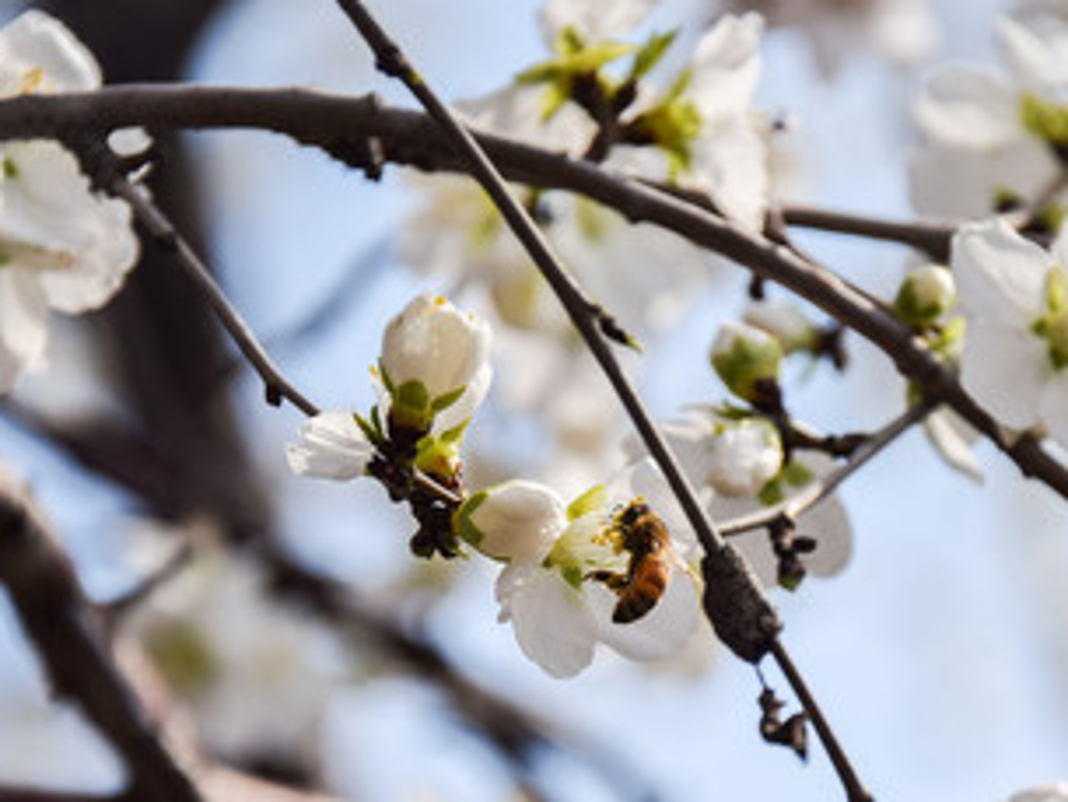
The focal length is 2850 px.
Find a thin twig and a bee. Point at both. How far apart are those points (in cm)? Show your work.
Thin twig: at (197, 278), depth ≈ 30.3 cm
Bee: at (639, 562), depth ≈ 29.4 cm
Difference in the image plane ≈ 5.6 cm
Depth difference = 30.3 - 29.4 = 0.9 cm
Straight-line distance = √(difference in the image plane² + depth difference²) = √(5.6² + 0.9²) = 5.7 cm
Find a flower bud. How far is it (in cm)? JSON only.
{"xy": [432, 362], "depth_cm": 30.5}
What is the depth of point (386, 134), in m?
0.32
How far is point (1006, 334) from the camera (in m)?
0.33
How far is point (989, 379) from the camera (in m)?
0.33
